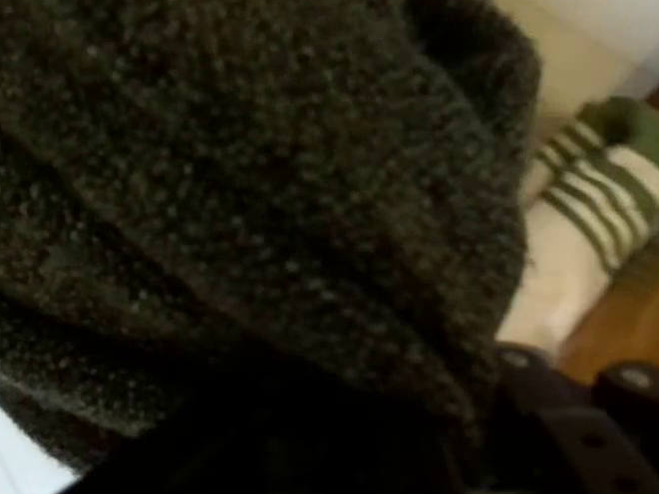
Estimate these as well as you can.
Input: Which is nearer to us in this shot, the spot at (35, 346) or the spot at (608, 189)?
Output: The spot at (35, 346)
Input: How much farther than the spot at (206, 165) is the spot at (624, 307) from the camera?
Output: Around 337 mm
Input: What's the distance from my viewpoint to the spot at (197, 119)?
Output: Around 92 mm
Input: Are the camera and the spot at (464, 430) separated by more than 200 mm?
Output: Nope
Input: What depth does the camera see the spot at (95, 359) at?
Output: Around 114 mm
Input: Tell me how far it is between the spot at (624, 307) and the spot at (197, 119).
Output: Around 390 mm
